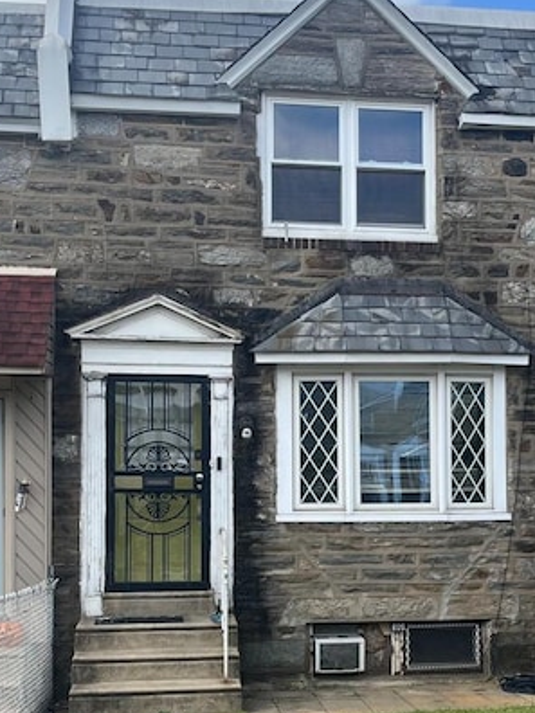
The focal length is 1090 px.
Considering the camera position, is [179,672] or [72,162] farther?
[72,162]

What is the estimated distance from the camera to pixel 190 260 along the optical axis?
40.7 ft

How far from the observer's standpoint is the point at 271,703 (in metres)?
10.6

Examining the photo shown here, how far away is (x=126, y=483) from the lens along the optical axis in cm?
1184

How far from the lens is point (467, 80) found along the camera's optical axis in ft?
42.3

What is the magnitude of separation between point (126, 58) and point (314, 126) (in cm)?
223

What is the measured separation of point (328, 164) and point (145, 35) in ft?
8.63

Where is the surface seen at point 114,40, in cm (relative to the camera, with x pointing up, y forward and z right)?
(356, 1319, -172)

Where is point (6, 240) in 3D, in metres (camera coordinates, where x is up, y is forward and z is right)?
(1.22, 12.29, -2.81)

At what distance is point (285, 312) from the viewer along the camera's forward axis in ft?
40.5

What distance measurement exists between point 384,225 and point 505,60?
2587 millimetres

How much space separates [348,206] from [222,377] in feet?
8.28

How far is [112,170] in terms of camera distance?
12.5m

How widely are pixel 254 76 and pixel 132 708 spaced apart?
23.3ft

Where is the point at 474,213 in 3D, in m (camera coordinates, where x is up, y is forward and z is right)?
(1.64, 12.78, 2.40)

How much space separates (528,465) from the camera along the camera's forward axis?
12204 mm

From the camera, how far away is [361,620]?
11727 millimetres

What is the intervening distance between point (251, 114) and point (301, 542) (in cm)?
487

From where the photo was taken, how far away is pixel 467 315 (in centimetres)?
1234
